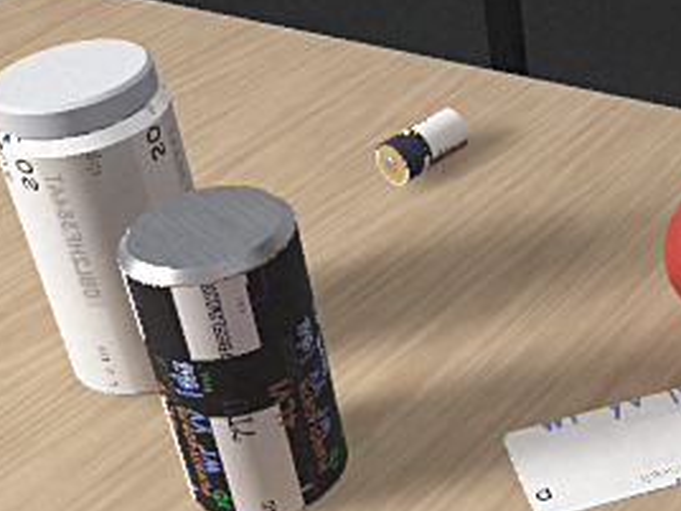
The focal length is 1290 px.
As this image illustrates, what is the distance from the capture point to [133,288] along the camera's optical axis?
18.52 inches

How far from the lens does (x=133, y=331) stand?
22.81 inches

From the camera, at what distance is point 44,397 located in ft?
2.03

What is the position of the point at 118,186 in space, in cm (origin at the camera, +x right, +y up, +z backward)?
(-9.1, 2.8, -54.4)

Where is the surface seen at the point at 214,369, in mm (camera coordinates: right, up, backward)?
(-45, -41, -474)

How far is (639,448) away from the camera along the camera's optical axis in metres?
0.51

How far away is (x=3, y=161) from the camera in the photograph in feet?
1.81

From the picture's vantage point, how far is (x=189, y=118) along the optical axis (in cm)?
85.4

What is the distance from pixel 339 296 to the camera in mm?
647

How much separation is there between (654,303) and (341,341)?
0.15 m

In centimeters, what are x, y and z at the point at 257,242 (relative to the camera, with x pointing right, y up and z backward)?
(-2.9, 0.4, -46.2)

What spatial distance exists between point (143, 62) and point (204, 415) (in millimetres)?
157

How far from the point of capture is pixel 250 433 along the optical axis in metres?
0.49

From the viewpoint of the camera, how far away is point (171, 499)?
541 mm
